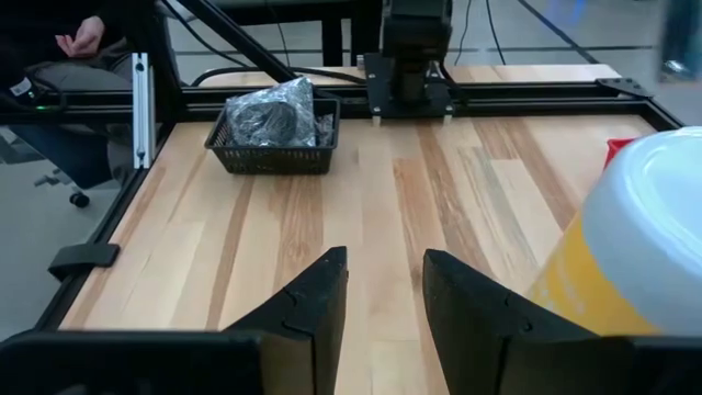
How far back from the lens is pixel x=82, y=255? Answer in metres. It's roughly 0.357 m from the lens.
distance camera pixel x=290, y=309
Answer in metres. I'd say 0.065 m.
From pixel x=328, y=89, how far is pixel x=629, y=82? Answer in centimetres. Looks like 49.8 cm.
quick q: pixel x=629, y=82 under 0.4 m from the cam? No
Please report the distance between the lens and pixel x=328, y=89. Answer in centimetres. Roughly 57.7 cm.
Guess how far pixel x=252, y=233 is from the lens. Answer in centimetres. Somewhere near 38.8 cm.
